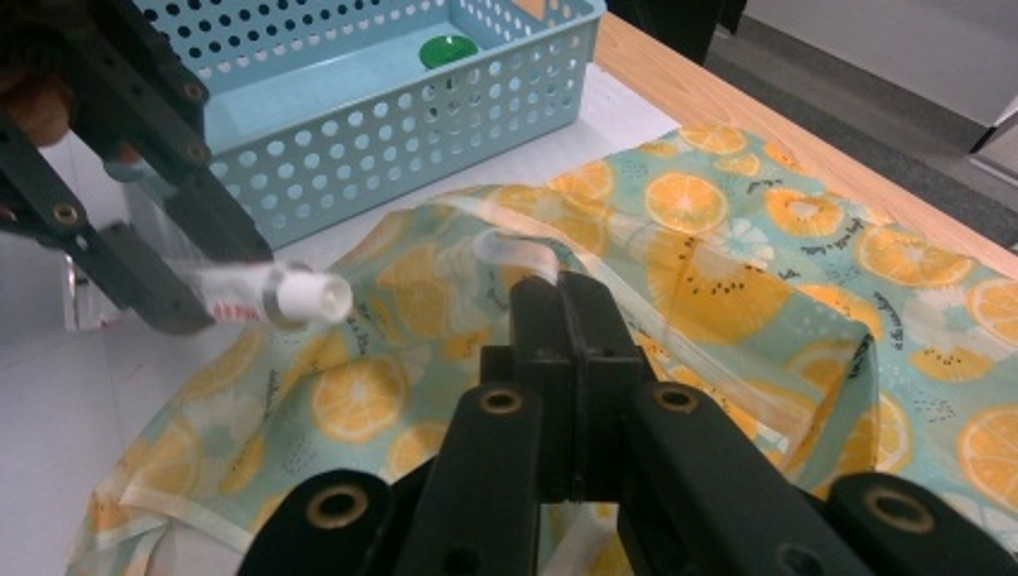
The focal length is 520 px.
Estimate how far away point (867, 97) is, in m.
1.48
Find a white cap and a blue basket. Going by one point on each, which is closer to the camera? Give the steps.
White cap: at (313, 294), depth ≈ 14.5 cm
Blue basket: at (342, 126), depth ≈ 27.9 cm
Comparison: 14.5 < 27.9
Closer to the camera: white cap
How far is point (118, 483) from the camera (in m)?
0.20
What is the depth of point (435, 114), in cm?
31.0
